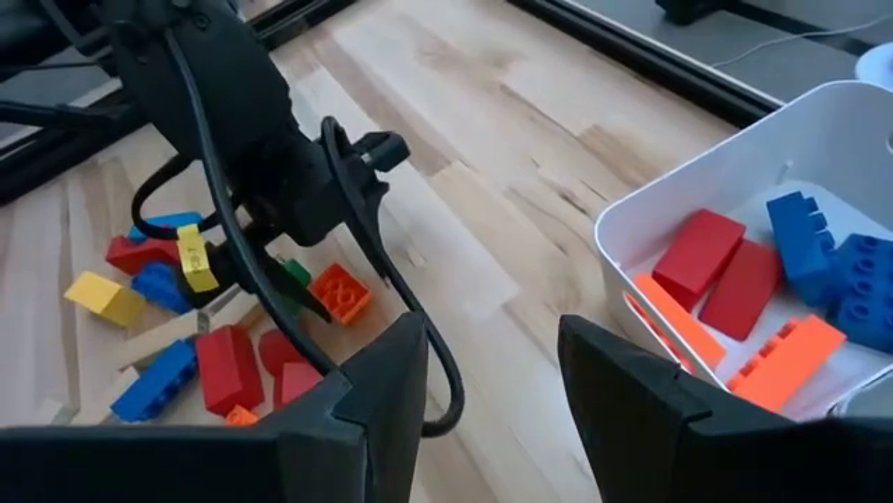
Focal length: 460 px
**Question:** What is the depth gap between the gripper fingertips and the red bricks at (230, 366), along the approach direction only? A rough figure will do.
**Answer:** Approx. 18 centimeters.

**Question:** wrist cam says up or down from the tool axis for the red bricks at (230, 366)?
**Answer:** Down.

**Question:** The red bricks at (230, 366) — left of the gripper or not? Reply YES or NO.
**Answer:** YES.

